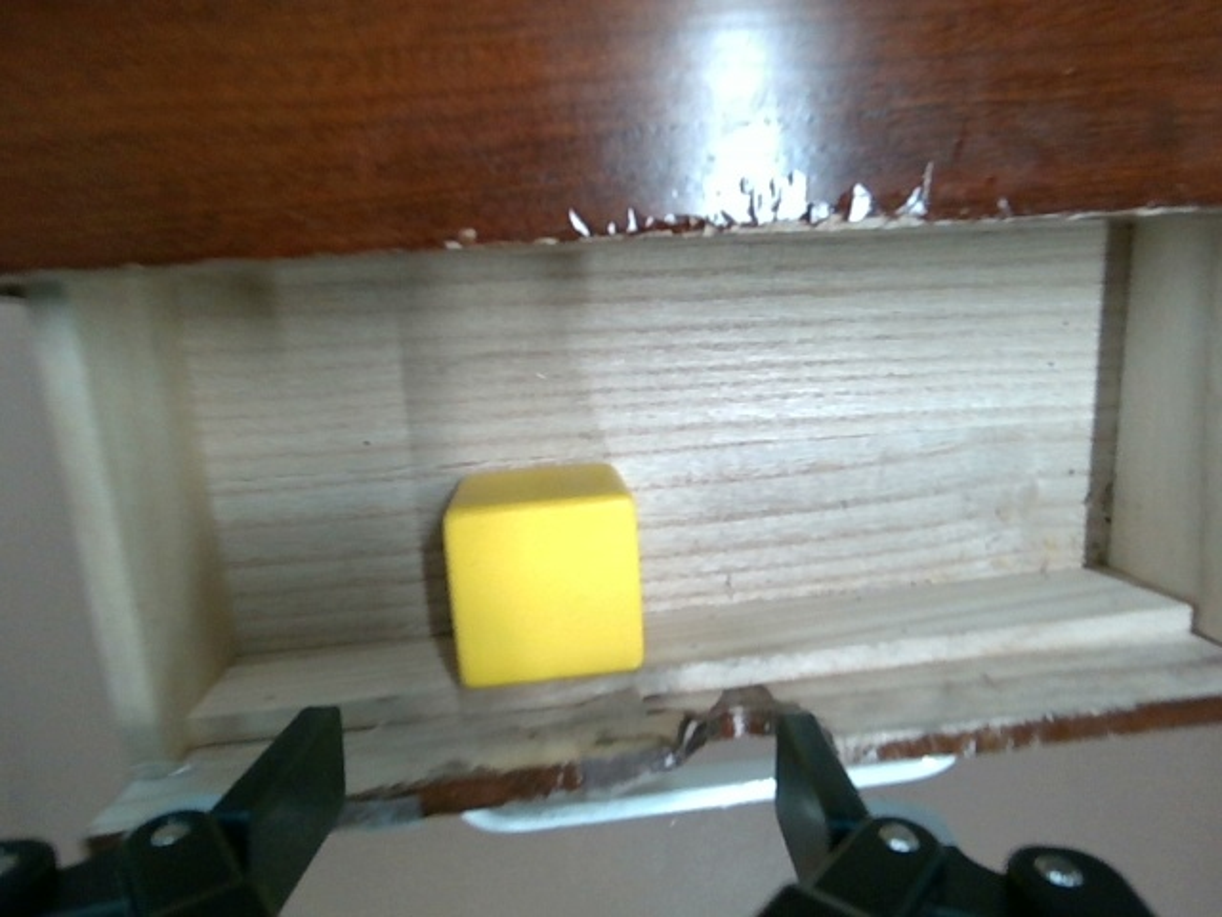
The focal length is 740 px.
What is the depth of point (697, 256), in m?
0.227
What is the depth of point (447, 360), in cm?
22.5
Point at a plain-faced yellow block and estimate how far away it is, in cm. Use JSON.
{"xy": [541, 539], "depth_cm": 19.1}
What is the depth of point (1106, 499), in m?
0.259
